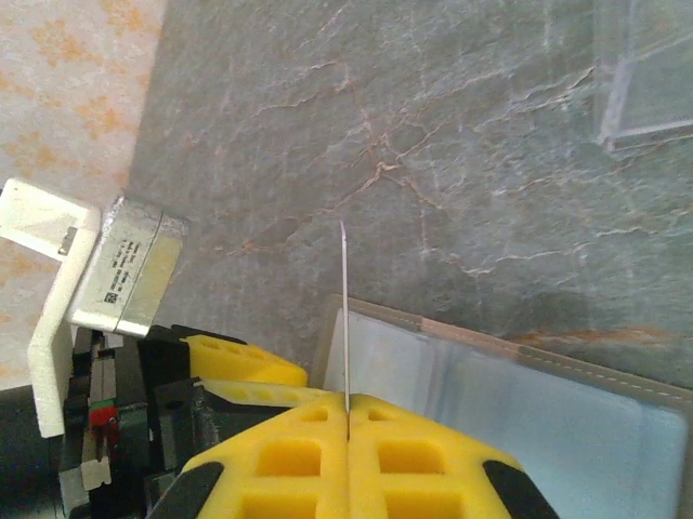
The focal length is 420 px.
[request] Next: depth of the spot at pixel [331, 60] minus depth of the spot at pixel [415, 212]. Tell me briefly.
[reply] Roughly 6.5 centimetres farther from the camera.
[request] Checking: how far is the spot at pixel [304, 381] from my camera right now? Answer in a sentence.
[reply] The depth is 21.3 centimetres.
[request] Which one is less deep in the scene, the spot at pixel [258, 165] or the spot at pixel [669, 308]? Answer in a sentence.
[reply] That would be the spot at pixel [669, 308].
[request] camera to the spot at pixel [569, 340] distance pls
Tell me briefly.
[reply] 13.6 centimetres from the camera.
[request] At what distance from the camera does the spot at pixel [448, 384] appear? Answer in a sentence.
[reply] It's about 16.5 centimetres away.
[request] Can you measure the spot at pixel [415, 212] to the spot at pixel [448, 384]? Answer in a sentence.
[reply] The distance is about 7.5 centimetres.
